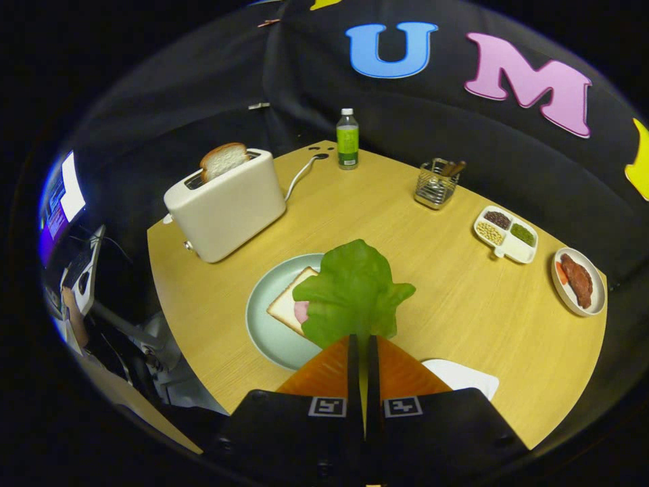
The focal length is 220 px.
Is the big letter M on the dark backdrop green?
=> No, the letter M is pink.
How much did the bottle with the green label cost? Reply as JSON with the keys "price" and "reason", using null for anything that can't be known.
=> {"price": null, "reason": "The photo doesn't show what the bottle cost, so I can't tell."}
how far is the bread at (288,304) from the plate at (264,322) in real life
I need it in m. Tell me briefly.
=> Roughly 0.050 metres in a straight line.
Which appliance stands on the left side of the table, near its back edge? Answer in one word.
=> Toaster
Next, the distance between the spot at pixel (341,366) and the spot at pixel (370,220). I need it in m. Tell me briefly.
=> 0.379 metres or so.
